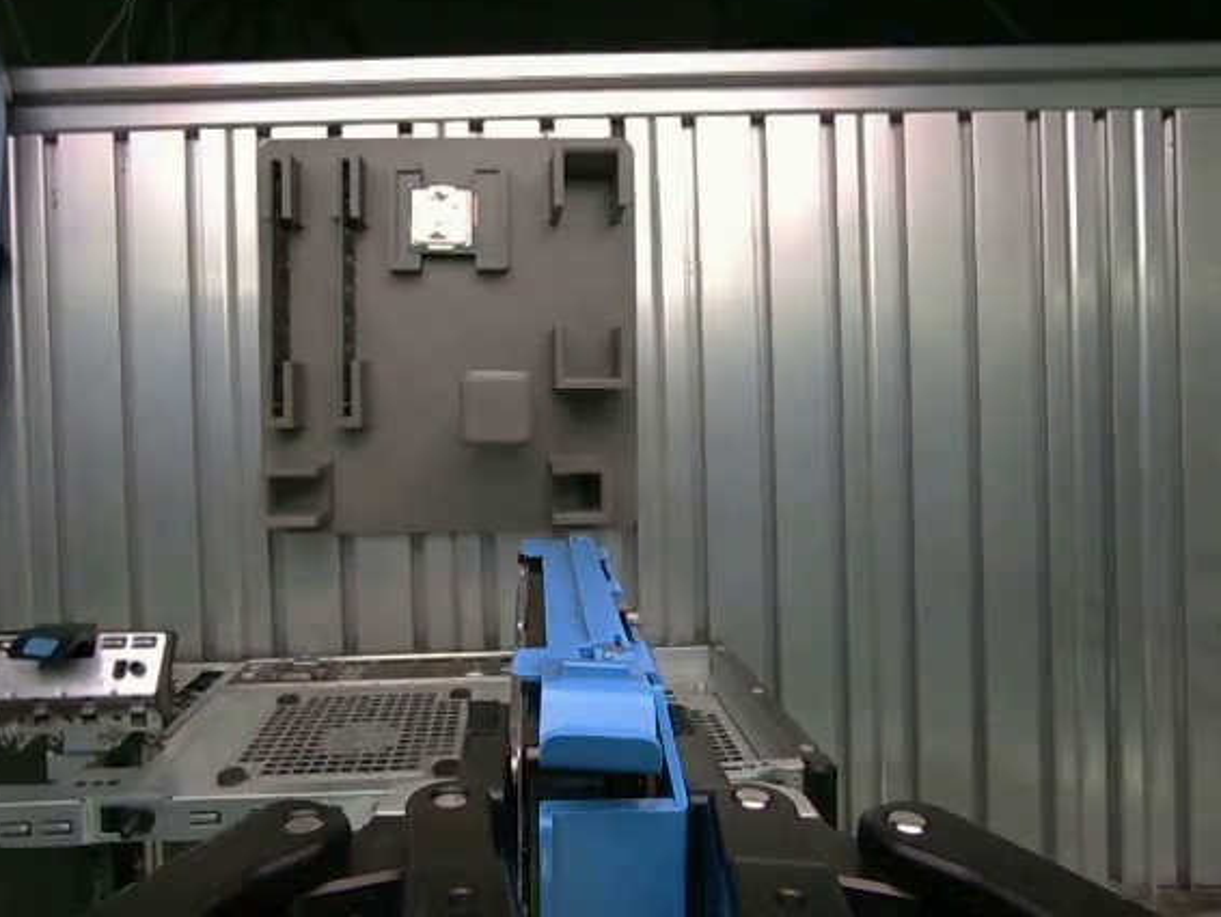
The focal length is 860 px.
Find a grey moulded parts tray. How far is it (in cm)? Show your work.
Position in the image: (451, 279)
Endpoints: (445, 140), (450, 531)
Span in pixels = sqrt((450 - 445)^2 + (531 - 140)^2) = 391 px
Physical span: about 21.6 cm
Depth = focal length * physical span / span in pixels = 860 * 21.6 / 391 = 47.5 cm
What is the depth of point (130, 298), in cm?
47.8
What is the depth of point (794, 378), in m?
0.485
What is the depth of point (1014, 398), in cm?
48.8
